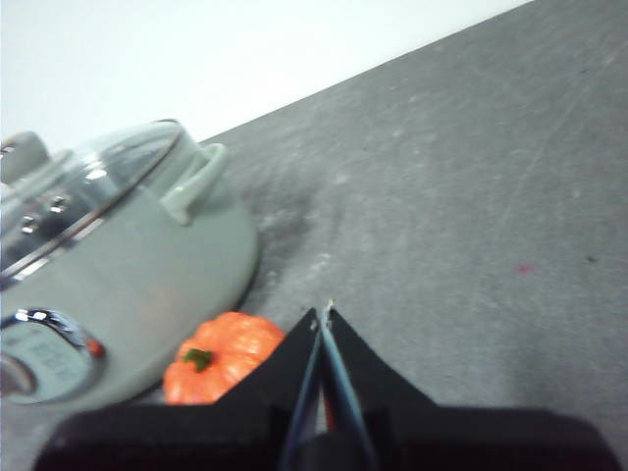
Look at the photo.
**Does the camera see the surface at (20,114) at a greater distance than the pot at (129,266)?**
Yes

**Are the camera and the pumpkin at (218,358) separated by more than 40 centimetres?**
No

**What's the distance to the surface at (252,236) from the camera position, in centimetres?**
39.6 centimetres

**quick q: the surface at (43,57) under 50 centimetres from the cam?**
No

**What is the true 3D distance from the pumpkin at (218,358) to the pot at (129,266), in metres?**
0.091 metres

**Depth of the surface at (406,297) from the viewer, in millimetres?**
302 millimetres

